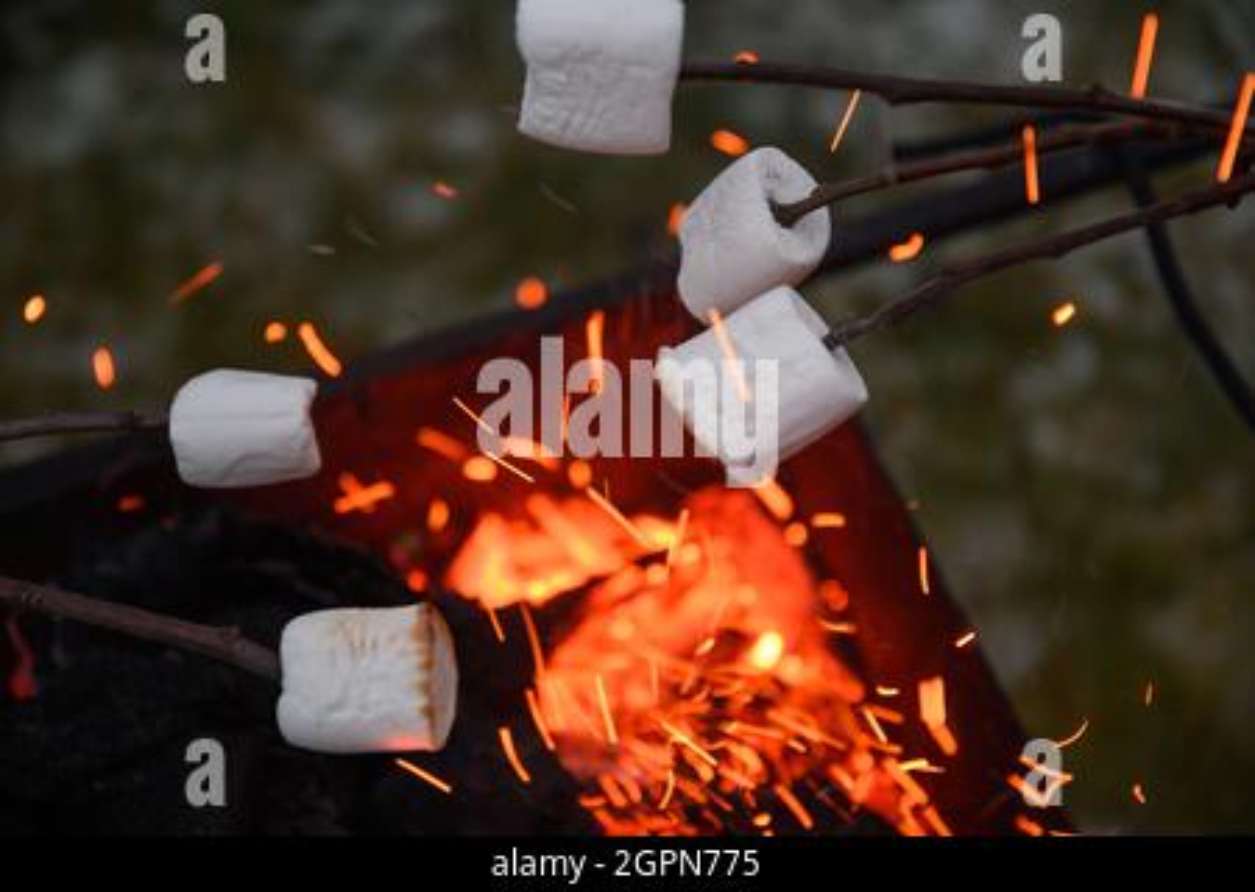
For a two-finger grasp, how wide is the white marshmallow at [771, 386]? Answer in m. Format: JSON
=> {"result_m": 0.029}
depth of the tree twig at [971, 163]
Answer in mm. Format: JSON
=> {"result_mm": 405}
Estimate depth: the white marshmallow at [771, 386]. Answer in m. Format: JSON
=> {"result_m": 0.414}
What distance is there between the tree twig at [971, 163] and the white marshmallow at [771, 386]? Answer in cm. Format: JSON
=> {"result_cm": 4.8}
